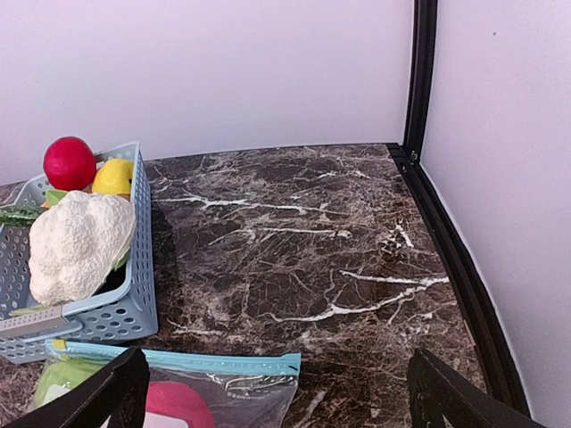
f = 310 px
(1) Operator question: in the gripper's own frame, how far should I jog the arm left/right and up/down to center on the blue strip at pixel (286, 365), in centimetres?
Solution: Right by 0.6 cm, down by 8.8 cm.
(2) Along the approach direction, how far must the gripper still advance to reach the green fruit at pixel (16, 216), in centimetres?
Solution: Around 19.5 cm.
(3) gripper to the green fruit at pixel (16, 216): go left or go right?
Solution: Left.
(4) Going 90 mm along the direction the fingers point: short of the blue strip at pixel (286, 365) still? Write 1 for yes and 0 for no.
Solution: 0
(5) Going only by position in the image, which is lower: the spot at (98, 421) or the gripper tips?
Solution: The spot at (98, 421).
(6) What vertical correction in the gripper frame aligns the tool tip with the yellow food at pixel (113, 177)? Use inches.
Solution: Down by 1.0 in.
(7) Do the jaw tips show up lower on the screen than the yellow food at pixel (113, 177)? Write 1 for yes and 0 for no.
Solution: 1.
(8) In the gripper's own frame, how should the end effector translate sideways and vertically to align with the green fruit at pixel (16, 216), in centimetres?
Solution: Left by 32.8 cm, down by 3.8 cm.
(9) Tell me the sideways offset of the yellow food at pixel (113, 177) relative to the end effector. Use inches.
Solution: Left by 8.6 in.
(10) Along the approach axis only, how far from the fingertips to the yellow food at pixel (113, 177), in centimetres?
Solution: Around 28.7 cm.
